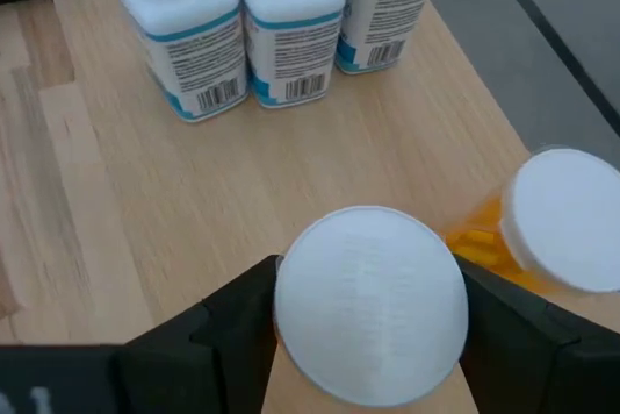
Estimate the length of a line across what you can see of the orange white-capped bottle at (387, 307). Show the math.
True size ~ 4.5 cm
Edges: (274, 307), (468, 307)
Size in pixels = 468 - 274 = 194 px
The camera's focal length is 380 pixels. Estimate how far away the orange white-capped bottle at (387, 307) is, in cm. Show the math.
Depth = focal length * true size / size in pixels = 380 * 4.5 / 194 = 8.8 cm
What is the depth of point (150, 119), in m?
0.177
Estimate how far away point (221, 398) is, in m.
0.061
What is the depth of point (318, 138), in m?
0.185
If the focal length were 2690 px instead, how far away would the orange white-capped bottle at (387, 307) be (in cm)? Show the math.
Depth = focal length * true size / size in pixels = 2690 * 4.5 / 194 = 62.4 cm
